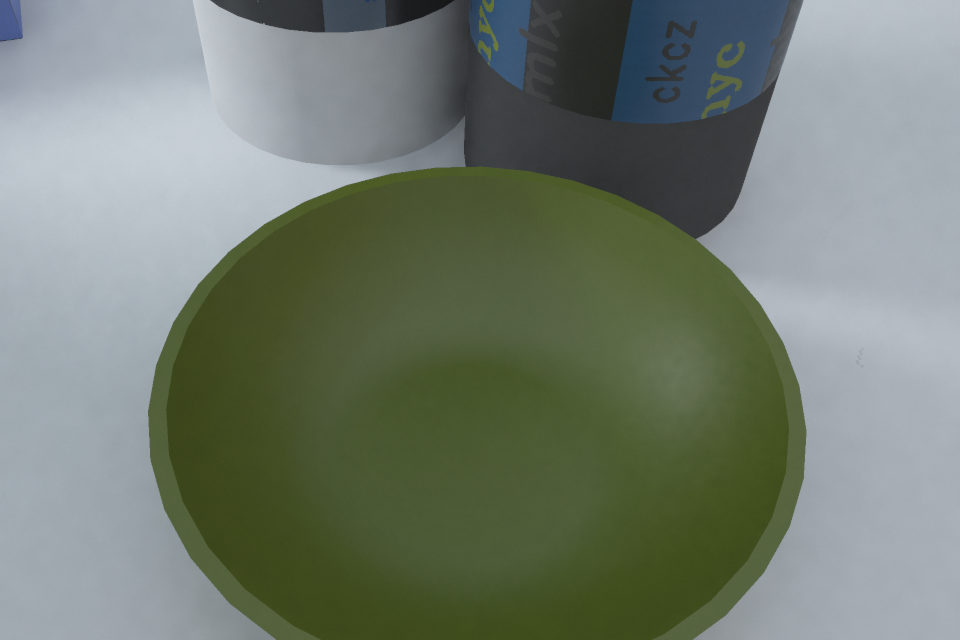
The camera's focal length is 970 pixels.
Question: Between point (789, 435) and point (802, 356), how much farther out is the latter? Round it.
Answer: about 2 in

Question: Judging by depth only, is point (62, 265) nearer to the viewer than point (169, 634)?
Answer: no

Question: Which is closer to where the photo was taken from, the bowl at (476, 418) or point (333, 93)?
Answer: the bowl at (476, 418)

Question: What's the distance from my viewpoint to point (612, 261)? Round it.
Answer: about 8 in

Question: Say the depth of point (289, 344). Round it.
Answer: about 8 in

